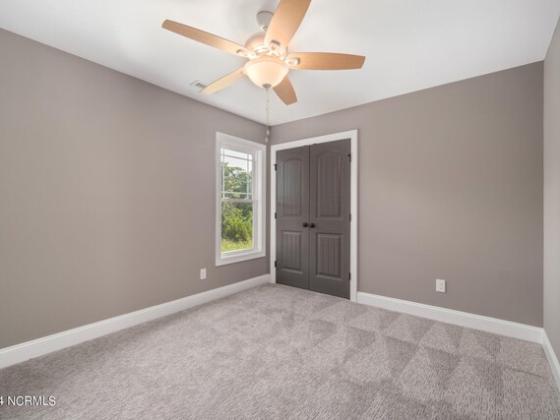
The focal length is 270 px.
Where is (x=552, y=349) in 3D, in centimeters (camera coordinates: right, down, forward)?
(205, 105, 204)

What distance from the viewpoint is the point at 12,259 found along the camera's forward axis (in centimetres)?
207

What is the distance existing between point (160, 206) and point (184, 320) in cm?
124

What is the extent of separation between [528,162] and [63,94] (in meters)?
4.09

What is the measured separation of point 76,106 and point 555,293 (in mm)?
4096

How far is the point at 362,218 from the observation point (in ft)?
11.3

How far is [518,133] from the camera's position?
2.48 metres

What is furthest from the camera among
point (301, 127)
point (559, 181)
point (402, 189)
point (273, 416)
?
point (301, 127)

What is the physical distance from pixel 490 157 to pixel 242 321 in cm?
293

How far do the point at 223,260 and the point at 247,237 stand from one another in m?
0.66

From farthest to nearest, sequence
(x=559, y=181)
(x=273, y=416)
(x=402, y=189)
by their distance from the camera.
(x=402, y=189)
(x=559, y=181)
(x=273, y=416)

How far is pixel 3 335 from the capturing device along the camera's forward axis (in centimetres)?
202

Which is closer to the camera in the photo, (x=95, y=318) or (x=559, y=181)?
(x=559, y=181)

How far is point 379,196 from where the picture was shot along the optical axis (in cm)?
331

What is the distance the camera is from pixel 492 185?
2602 mm

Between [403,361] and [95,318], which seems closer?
[403,361]

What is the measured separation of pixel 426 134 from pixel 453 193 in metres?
0.70

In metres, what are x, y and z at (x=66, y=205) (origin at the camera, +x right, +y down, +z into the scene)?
(-1.81, -0.04, 2.34)

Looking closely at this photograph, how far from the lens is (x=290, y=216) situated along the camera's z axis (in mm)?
4092

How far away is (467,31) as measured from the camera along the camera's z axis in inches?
79.1

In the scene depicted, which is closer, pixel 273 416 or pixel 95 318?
pixel 273 416

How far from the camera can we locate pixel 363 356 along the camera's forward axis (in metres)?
2.17

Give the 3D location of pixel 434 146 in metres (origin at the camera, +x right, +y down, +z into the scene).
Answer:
(1.66, -0.69, 2.92)
